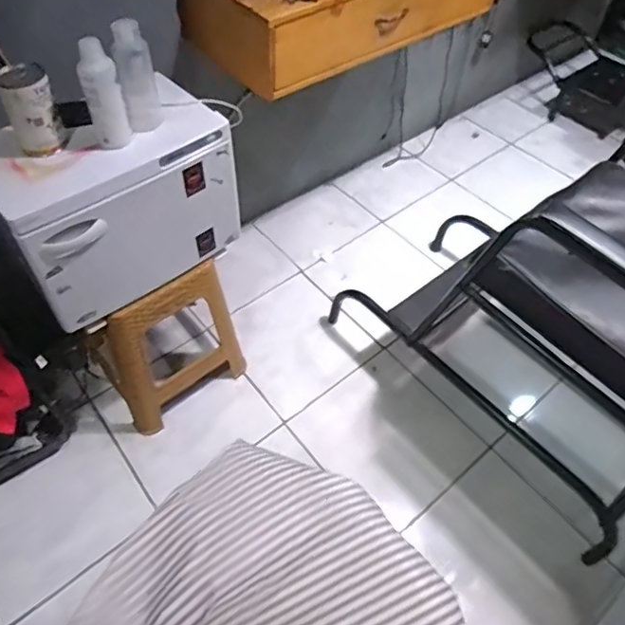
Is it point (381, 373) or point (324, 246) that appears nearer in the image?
point (381, 373)

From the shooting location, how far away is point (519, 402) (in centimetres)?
163.9

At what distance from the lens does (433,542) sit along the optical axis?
134.2 cm

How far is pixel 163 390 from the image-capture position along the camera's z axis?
140.9 centimetres

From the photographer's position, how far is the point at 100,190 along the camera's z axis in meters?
0.892

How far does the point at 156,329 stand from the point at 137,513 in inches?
21.14

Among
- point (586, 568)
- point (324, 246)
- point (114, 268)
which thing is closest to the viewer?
point (114, 268)

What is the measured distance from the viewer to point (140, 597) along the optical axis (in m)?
0.920

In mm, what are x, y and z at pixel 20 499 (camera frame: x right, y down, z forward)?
(-732, 467, 1314)

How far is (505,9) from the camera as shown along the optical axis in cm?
208.9

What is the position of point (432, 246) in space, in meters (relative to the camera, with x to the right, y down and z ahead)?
(0.429, -0.240, 1.915)

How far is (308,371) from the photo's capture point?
65.24 inches

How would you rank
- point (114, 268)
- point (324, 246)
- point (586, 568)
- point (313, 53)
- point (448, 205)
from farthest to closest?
point (448, 205), point (324, 246), point (586, 568), point (313, 53), point (114, 268)

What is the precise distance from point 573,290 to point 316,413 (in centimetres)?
75.3

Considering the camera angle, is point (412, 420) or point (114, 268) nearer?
point (114, 268)

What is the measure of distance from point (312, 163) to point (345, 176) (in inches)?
6.00

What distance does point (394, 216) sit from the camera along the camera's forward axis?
6.710ft

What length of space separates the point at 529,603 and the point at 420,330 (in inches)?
25.78

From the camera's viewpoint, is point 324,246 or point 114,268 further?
point 324,246

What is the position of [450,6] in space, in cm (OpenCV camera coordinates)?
(35.2, -78.0, 132.4)

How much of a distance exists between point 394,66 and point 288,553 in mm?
1692

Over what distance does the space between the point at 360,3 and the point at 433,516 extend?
48.29 inches

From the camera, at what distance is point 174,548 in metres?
0.973
